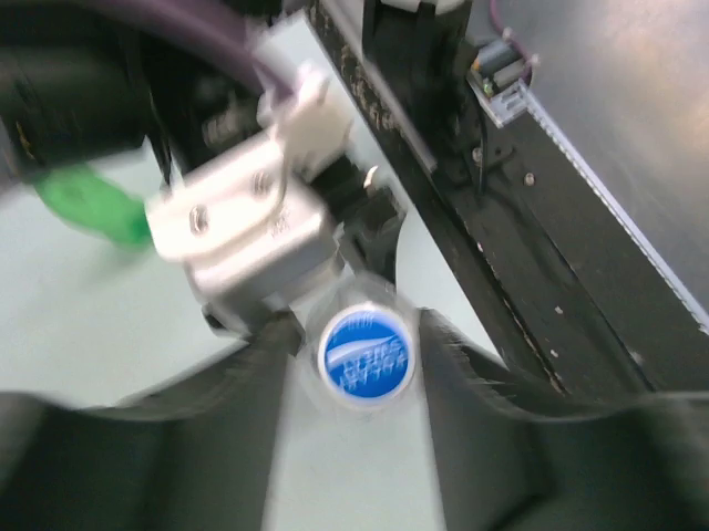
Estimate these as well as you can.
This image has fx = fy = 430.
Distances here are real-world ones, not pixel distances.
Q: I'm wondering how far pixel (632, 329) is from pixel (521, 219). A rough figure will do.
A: 13 centimetres
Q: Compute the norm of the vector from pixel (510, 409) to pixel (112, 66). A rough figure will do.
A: 18 centimetres
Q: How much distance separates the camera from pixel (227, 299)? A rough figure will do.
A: 12 centimetres
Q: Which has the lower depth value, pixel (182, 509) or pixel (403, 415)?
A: Pixel (182, 509)
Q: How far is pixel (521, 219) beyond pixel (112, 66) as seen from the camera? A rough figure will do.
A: 25 centimetres
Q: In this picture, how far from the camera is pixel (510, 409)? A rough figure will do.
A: 7 centimetres
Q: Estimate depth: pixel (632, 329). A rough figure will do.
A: 36 centimetres
